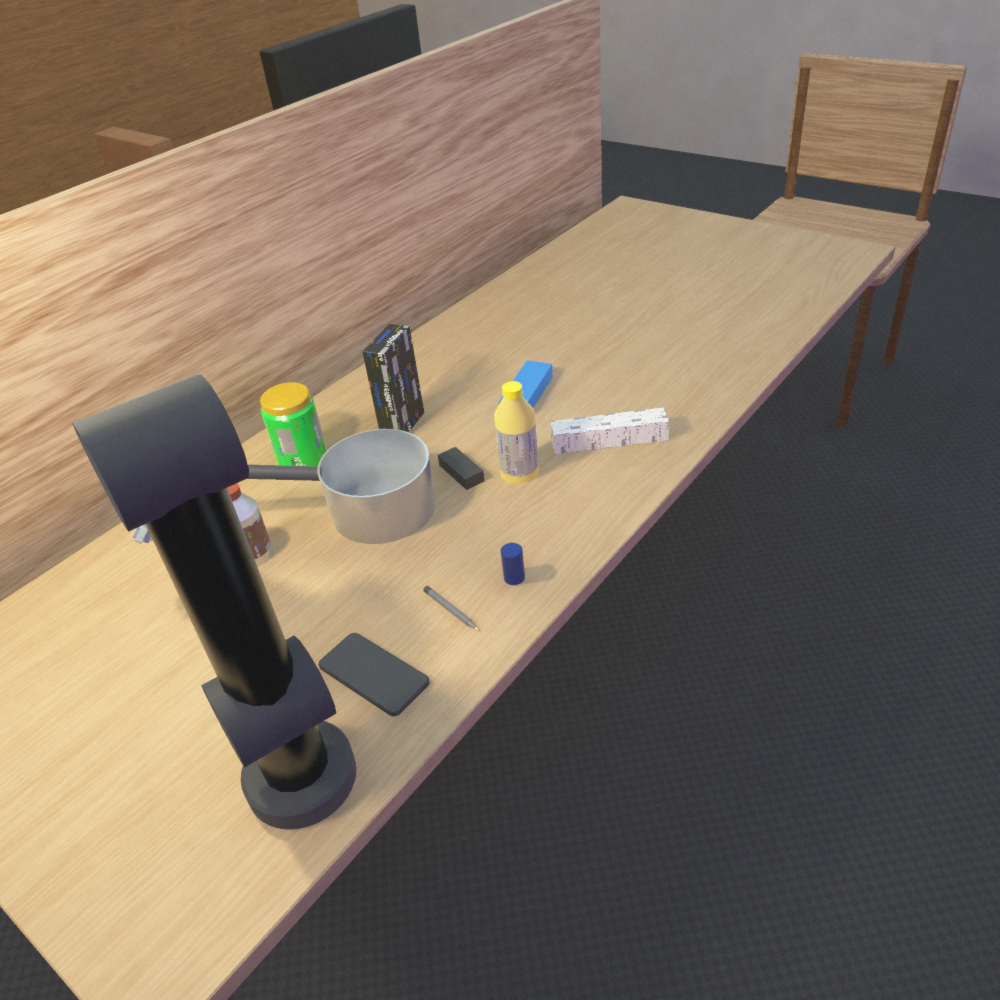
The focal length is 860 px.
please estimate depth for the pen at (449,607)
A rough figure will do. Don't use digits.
One hundred eighteen centimetres

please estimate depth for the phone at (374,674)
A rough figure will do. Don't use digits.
One hundred eleven centimetres

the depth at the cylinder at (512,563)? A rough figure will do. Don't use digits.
One hundred nineteen centimetres

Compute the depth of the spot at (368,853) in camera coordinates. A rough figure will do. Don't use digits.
One hundred fifty-nine centimetres

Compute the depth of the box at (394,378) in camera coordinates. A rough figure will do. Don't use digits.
One hundred forty-four centimetres

